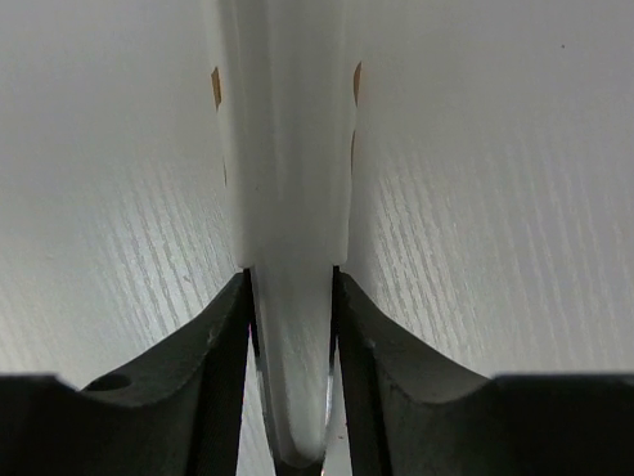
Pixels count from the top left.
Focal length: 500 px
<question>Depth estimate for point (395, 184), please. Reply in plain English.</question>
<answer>About 14.5cm from the camera.</answer>
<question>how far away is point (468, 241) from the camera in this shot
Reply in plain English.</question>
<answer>15.1cm.</answer>
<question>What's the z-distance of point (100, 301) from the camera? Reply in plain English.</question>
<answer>Somewhere near 15.3cm.</answer>
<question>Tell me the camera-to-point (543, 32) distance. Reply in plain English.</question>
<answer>Point (543, 32) sits about 13.6cm away.</answer>
